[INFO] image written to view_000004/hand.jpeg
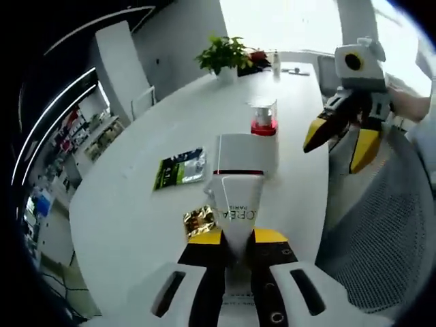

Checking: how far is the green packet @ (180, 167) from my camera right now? 36.7 cm
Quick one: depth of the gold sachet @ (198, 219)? 25.8 cm
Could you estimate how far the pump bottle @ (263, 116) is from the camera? 18.1 cm
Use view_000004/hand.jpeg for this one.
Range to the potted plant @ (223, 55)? 70.4 cm
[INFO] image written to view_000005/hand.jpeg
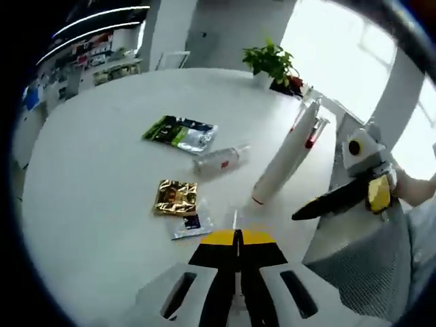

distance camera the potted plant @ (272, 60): 70.3 cm
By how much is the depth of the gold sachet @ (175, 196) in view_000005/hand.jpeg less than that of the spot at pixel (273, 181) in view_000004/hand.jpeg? 7.3 cm
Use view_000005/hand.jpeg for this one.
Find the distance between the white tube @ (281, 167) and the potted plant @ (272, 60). 89.2 cm
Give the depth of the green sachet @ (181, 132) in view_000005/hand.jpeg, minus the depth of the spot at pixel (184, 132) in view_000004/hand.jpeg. -17.6 cm
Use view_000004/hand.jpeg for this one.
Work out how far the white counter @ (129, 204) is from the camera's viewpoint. 32.3 cm
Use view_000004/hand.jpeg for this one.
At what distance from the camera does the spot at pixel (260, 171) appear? 11.1 cm
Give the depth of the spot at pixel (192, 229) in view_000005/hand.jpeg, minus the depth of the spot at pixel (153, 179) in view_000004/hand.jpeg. -18.9 cm
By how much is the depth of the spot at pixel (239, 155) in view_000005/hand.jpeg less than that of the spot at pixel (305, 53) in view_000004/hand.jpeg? 104.9 cm
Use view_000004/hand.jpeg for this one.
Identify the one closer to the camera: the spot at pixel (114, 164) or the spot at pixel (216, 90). the spot at pixel (114, 164)
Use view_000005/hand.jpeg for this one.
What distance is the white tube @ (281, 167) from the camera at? 16.0 cm
